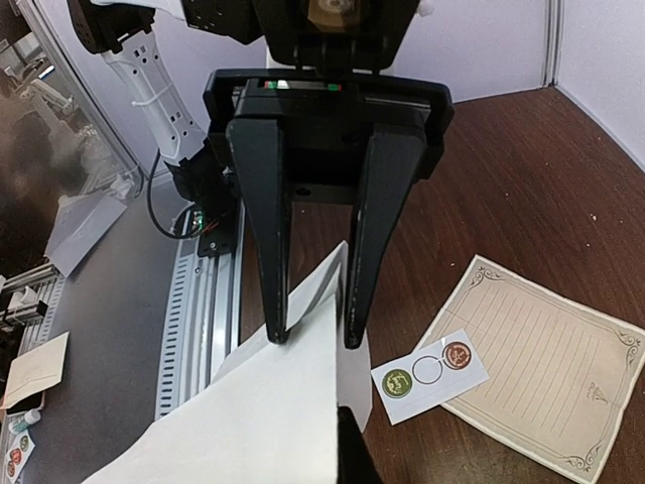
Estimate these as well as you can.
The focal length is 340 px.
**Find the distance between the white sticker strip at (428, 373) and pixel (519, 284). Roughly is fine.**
16 centimetres

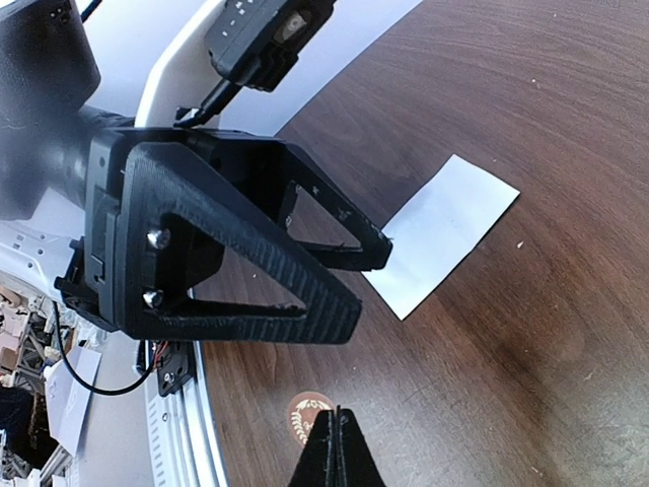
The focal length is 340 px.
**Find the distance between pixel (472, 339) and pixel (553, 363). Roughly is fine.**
5 centimetres

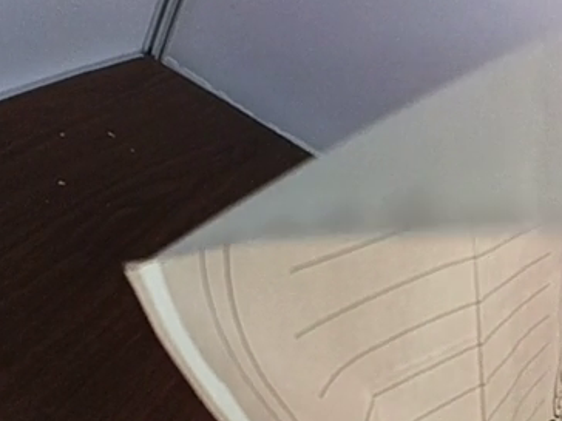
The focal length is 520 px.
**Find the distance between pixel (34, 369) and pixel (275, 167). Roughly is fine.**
41 centimetres

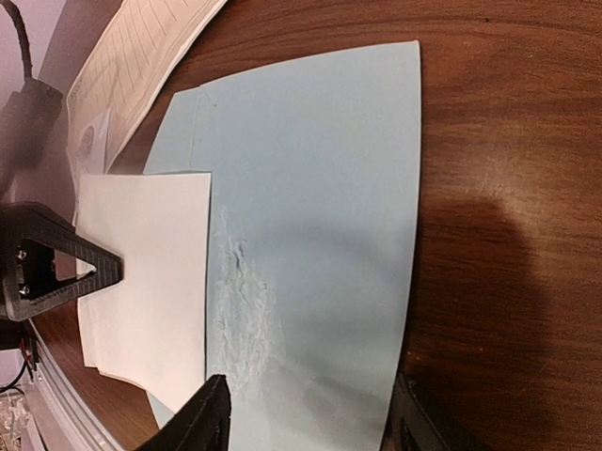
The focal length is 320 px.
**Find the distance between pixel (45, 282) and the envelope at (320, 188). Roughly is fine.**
18 centimetres

